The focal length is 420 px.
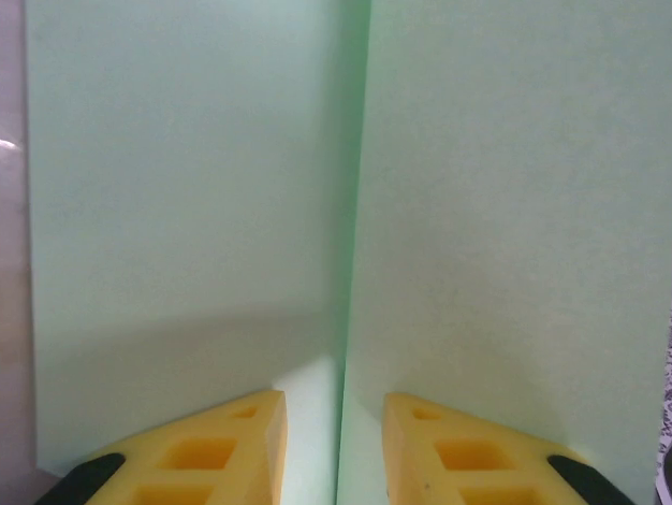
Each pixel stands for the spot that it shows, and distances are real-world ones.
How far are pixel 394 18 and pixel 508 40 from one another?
0.074 ft

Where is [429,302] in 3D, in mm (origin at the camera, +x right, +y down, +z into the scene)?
(18, 10, 81)

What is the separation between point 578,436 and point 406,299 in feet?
0.12

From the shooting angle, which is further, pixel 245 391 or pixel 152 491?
pixel 245 391

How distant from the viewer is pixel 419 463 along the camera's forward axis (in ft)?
0.20

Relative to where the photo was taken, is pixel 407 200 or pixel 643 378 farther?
pixel 407 200

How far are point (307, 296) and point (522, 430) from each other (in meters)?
0.05

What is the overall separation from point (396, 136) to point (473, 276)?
3.0 centimetres

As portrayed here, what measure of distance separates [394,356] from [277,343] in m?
0.02

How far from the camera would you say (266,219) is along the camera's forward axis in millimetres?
76

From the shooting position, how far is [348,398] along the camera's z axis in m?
0.10

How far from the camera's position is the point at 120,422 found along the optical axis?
65 mm

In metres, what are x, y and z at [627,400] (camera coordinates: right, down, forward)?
(0.043, 0.022, 0.061)

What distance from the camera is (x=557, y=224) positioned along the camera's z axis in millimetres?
65

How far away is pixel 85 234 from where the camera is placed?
0.05m

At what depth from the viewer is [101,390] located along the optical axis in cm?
6.1

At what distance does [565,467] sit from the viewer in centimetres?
6.0

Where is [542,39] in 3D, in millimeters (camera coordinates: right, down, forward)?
(31, -32, 64)

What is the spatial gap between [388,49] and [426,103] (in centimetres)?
1.3

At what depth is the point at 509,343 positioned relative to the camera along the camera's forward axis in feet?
0.23
